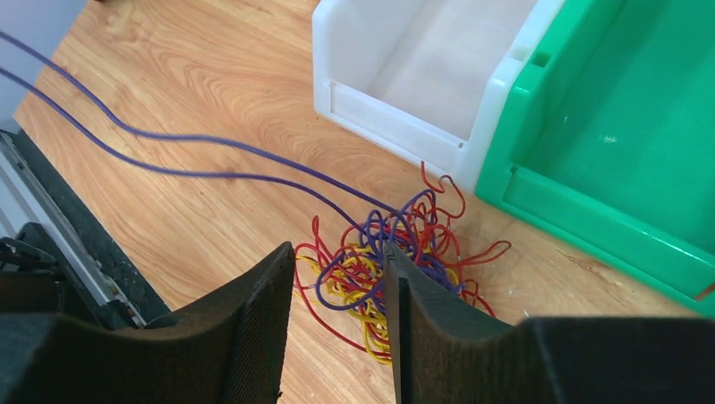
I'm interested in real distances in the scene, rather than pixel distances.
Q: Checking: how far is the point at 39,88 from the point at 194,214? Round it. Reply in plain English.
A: Roughly 32 centimetres in a straight line.
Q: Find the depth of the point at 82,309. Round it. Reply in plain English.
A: Around 33 centimetres.
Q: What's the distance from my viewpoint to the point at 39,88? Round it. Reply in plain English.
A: Depth: 46 centimetres.
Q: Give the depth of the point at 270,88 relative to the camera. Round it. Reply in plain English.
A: Somewhere near 32 centimetres.
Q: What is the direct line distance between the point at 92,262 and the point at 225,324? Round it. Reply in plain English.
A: Approximately 38 centimetres.
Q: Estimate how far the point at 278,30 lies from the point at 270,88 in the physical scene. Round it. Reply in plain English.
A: Straight line: 6 centimetres.
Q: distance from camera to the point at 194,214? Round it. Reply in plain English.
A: Close to 32 centimetres.
